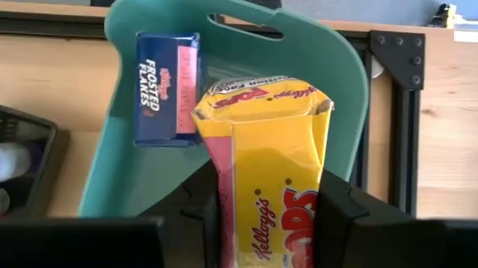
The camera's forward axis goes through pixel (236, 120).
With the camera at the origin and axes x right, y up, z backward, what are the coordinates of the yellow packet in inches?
0.3, 0.0, -2.9
